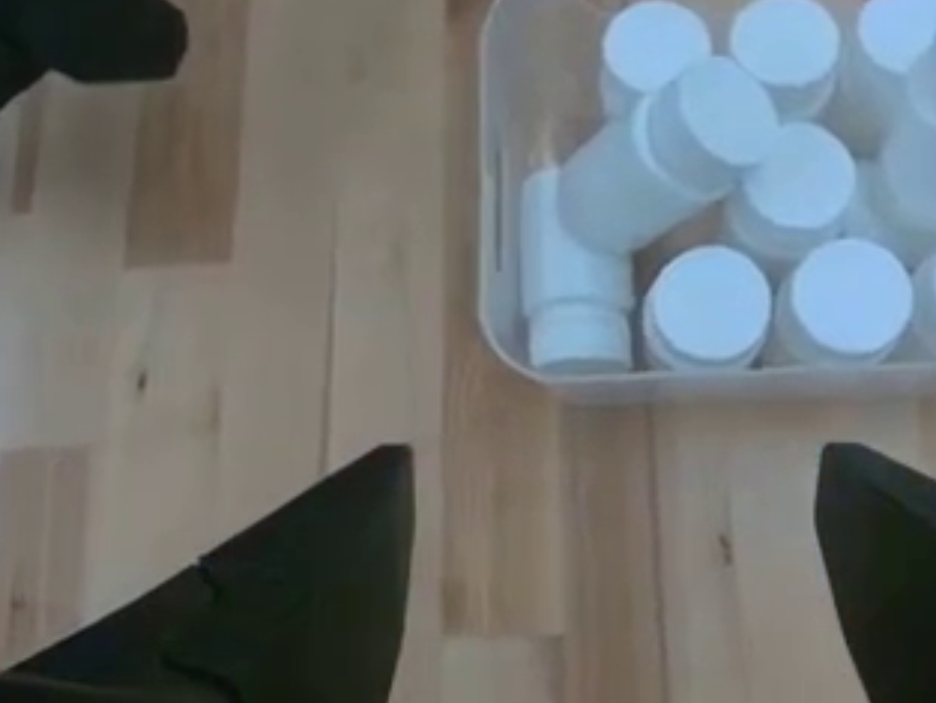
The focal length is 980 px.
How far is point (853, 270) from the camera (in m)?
0.294
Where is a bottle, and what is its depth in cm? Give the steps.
Location: (707, 306)
Opposite edges: (644, 308), (770, 308)
Apparent span = 770 - 644 = 126 px
Actual span ≈ 3.7 cm
Distance = focal length * actual span / apparent span = 980 * 3.7 / 126 = 28.8 cm
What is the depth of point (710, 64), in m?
0.285
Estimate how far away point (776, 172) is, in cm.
30.3
